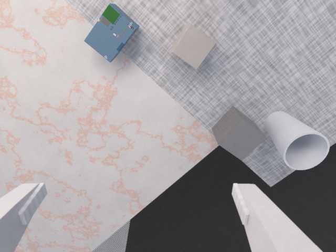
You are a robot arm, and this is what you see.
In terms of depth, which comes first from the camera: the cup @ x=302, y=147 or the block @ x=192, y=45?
The block.

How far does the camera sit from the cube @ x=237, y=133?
0.391 m.

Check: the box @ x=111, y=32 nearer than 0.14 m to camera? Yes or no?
No.

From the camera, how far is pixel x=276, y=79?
0.411 m.

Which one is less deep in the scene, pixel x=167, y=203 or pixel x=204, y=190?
Pixel x=204, y=190.

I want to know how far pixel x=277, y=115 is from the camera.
0.423 m.

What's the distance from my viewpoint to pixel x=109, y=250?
1.563 m.

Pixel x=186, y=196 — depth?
1.031 m.

